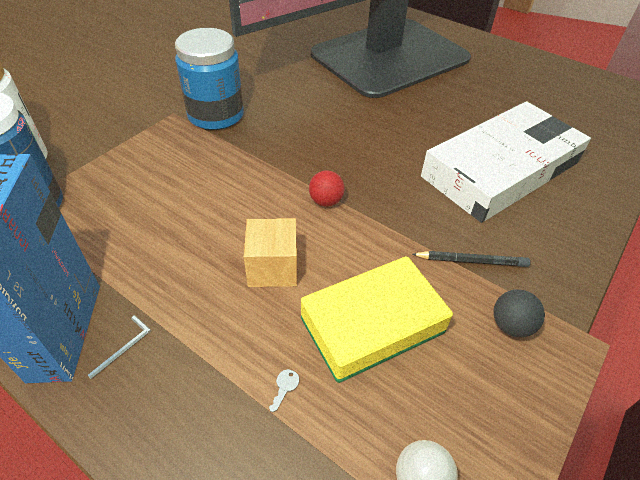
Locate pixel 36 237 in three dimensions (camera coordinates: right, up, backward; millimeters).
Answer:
(-207, 2, -355)

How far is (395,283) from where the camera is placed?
0.442 metres

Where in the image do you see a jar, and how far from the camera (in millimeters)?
[209, 78], 580 millimeters

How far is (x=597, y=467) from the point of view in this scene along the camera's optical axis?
1.122 metres

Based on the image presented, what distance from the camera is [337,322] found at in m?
0.413

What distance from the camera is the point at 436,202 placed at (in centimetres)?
56.2

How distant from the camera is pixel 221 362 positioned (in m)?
0.421

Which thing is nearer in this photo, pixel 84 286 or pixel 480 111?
pixel 84 286

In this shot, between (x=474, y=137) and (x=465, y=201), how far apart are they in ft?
0.291

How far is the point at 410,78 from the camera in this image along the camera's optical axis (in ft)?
2.375

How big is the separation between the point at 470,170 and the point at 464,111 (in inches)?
7.27

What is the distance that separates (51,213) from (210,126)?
0.290m

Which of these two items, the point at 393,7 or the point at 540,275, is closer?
the point at 540,275

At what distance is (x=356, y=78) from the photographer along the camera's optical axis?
720mm

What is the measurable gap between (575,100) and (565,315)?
15.72 inches

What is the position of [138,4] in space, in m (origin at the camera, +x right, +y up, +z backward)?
(-0.332, 0.430, -0.889)

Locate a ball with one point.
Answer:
(519, 313)

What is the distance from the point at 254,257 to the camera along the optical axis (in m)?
0.441

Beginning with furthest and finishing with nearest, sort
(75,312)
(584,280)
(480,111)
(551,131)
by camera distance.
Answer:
(480,111), (551,131), (584,280), (75,312)
